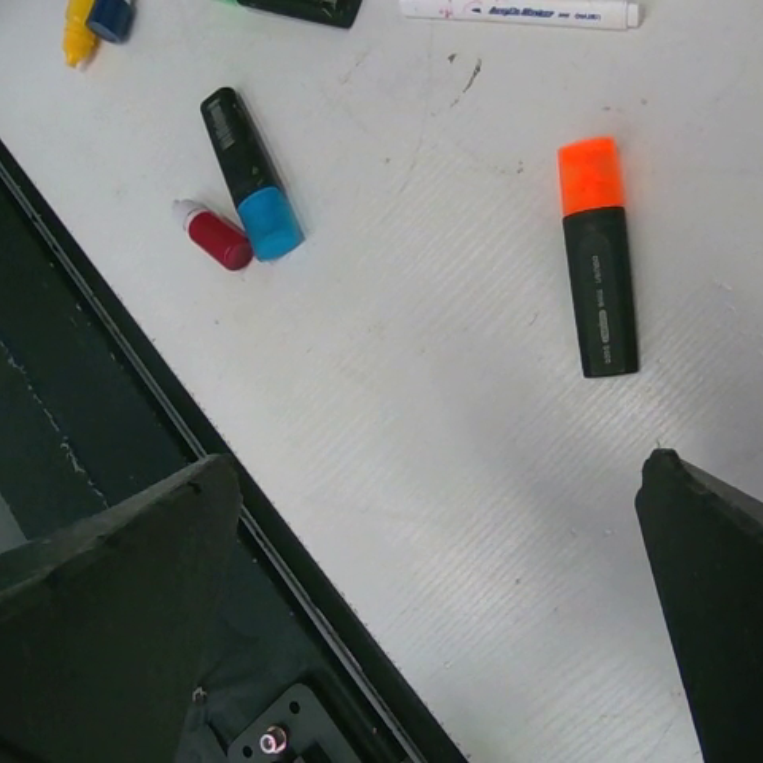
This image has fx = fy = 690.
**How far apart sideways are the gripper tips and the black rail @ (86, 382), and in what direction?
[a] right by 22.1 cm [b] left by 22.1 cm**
[b]

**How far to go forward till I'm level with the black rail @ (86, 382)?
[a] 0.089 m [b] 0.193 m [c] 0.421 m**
[b]

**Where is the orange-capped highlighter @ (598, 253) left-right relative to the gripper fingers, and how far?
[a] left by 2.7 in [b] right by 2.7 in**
[b]

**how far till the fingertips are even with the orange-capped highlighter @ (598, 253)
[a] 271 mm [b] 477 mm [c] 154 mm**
[c]

